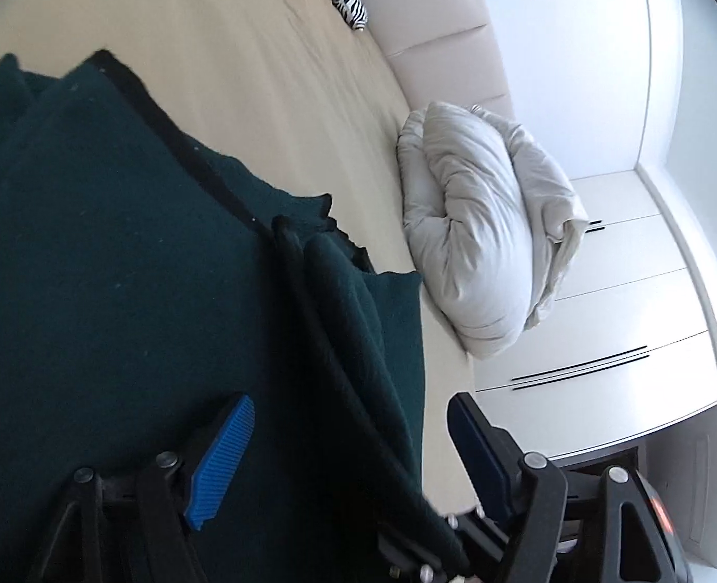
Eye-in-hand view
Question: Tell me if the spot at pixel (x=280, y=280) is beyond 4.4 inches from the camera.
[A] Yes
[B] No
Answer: A

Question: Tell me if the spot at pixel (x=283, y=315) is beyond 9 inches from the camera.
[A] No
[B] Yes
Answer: A

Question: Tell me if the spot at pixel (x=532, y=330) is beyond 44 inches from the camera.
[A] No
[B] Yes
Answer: B

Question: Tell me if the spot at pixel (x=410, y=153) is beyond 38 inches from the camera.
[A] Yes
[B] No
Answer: B

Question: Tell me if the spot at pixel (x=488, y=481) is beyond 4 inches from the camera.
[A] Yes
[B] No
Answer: B

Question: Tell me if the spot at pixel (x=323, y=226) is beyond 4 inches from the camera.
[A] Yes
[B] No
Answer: A

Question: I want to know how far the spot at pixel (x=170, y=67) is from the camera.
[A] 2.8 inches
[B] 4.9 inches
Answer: B

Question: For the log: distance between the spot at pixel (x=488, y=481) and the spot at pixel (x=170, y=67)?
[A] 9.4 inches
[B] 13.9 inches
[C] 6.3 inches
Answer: A

